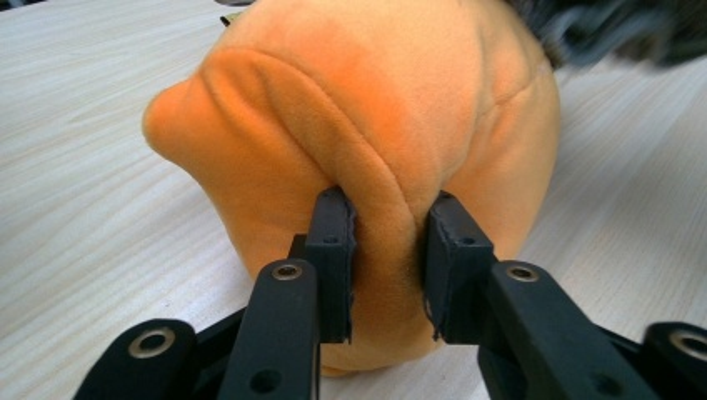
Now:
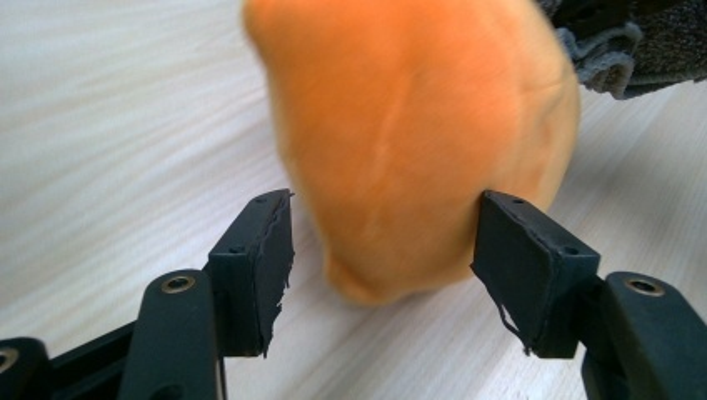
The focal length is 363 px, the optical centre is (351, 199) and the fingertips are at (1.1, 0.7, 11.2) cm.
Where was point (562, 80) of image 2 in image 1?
[533, 84]
